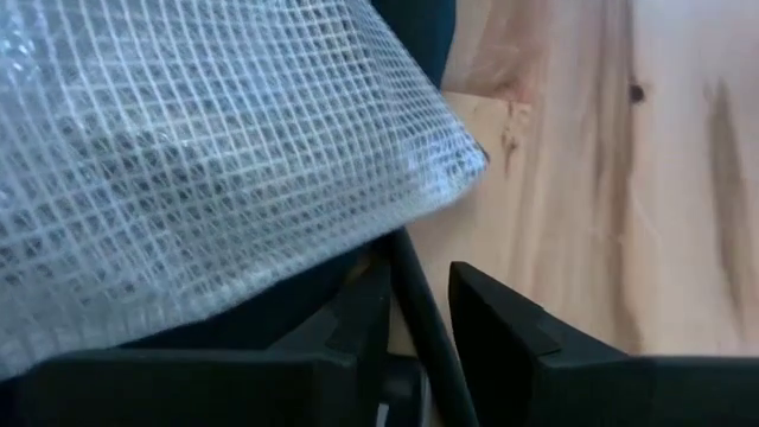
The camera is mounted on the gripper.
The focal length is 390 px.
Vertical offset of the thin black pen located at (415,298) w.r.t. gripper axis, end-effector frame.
6 millimeters down

